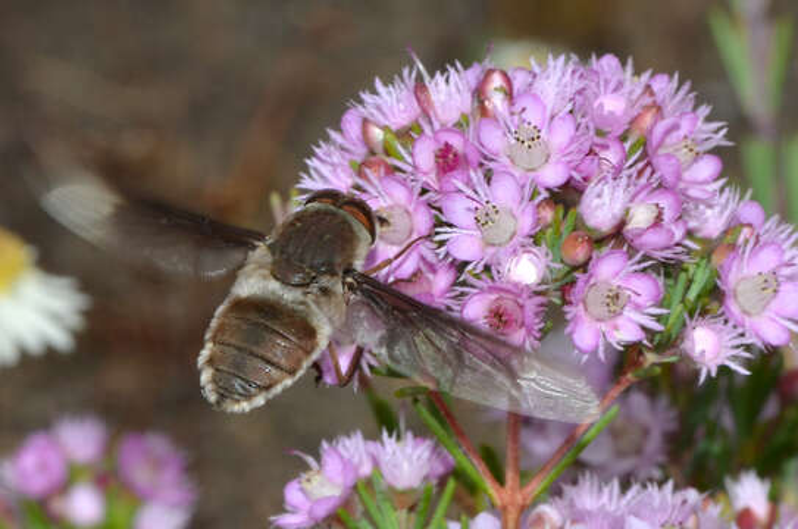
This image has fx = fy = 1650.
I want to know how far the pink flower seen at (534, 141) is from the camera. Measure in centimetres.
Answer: Somewhere near 8.4 cm.
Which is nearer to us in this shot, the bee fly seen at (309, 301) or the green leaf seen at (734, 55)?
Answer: It looks like the bee fly is nearer.
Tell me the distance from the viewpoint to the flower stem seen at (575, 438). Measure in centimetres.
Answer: The depth is 8.6 cm.
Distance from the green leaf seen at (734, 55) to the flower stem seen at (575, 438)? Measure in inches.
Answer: Approximately 2.3 in.
